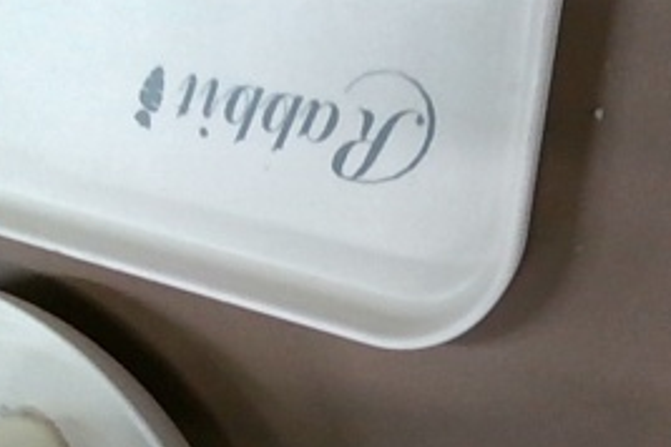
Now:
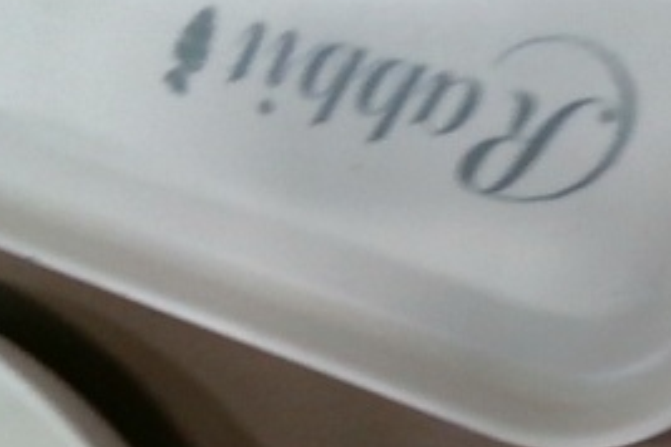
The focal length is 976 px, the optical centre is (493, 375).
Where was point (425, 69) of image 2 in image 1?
[302, 98]
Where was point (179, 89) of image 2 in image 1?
[145, 124]
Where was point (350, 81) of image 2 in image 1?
[256, 111]
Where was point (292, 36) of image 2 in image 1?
[214, 82]
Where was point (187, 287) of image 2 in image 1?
[163, 261]
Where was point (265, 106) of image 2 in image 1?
[203, 132]
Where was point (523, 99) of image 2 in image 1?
[366, 113]
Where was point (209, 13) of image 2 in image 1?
[159, 70]
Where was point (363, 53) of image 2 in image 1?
[261, 91]
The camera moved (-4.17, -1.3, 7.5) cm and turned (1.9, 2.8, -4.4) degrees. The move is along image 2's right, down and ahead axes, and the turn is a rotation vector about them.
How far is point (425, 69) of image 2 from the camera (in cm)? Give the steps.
Match in image 1: (302, 98)
Lens distortion: small
Without the rotation = (302, 98) rotated by (-1.9, -2.8, 4.4) degrees = (275, 114)
Disparity in x = 275 - 425 = -150 px
Pixels from centre = 275 - 493 = -218 px
Depth = (focal length * move right - pixels from centre * move ahead) / disparity = (976 * (-4.17) - (-218) * 7.5) / (-150) = (-4069.92 - (-1635)) / (-150) = -2434.92 / (-150) = 16.2 cm
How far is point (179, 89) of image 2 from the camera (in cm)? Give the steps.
Match in image 1: (145, 124)
Lens distortion: small
Without the rotation = (145, 124) rotated by (-1.9, -2.8, 4.4) degrees = (113, 126)
Disparity in x = 113 - 179 = -66 px
Pixels from centre = 113 - 493 = -380 px
Depth = (focal length * move right - pixels from centre * move ahead) / disparity = (976 * (-4.17) - (-380) * 7.5) / (-66) = (-4069.92 - (-2850)) / (-66) = -1219.92 / (-66) = 18.5 cm
